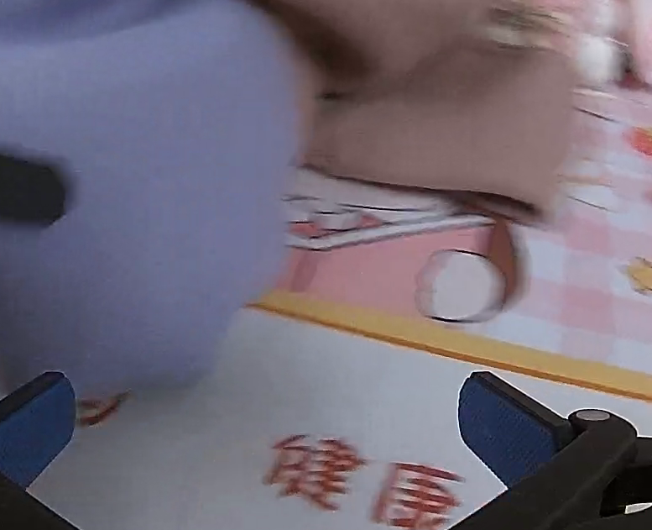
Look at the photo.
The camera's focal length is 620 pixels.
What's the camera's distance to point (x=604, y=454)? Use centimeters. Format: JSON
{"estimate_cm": 8.0}
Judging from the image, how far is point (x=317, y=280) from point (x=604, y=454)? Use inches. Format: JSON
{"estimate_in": 7.9}
